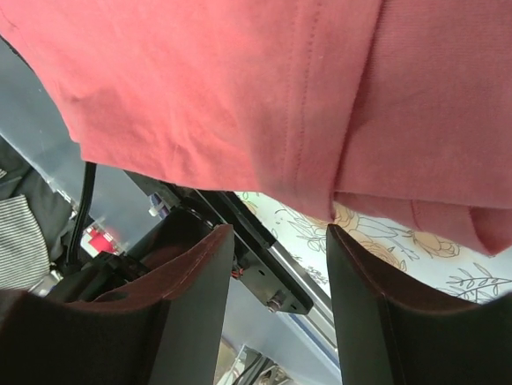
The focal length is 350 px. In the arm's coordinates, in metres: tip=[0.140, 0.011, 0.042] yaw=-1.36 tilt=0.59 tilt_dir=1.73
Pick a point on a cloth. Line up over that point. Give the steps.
Cloth: at (398, 96)
Spot straight below the gripper: (297, 209)
Offset right in the image ≈ 0.028 m
Offset up in the image ≈ 0.066 m
Image right, in the arm's axes = (cos(yaw), sin(yaw)) = (cos(-1.36), sin(-1.36)) = (0.209, -0.978)
Image up, in the arm's axes = (-sin(yaw), cos(yaw)) = (0.978, 0.209)
Move = offset right × image right + offset up × image up = 0.028 × (0.209, -0.978) + 0.066 × (0.978, 0.209) = (0.070, -0.014) m
Goal = tip + move = (0.140, 0.011) + (0.070, -0.014) = (0.210, -0.003) m
Distance to move = √(0.070² + (-0.014)²) = 0.071 m
Lined up before moving (within 0.02 m)? 0.071 ≥ 0.02, so no
